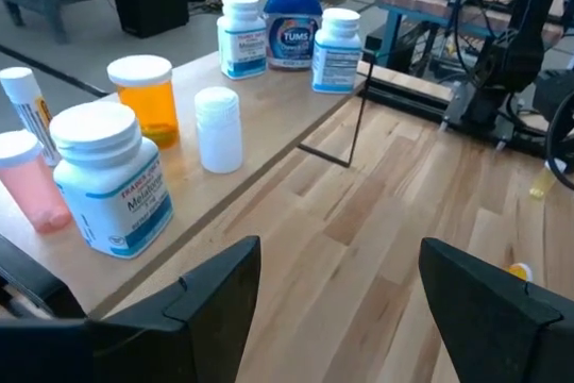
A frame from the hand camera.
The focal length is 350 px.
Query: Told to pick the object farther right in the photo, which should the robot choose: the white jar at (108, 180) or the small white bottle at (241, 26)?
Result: The small white bottle.
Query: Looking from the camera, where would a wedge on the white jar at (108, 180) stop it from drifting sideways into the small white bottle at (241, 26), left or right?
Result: Right.
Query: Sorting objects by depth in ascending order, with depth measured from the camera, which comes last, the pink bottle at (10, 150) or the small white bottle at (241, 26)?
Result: The small white bottle.
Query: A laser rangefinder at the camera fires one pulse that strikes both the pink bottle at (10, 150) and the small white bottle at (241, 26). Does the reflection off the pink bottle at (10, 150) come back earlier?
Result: Yes.
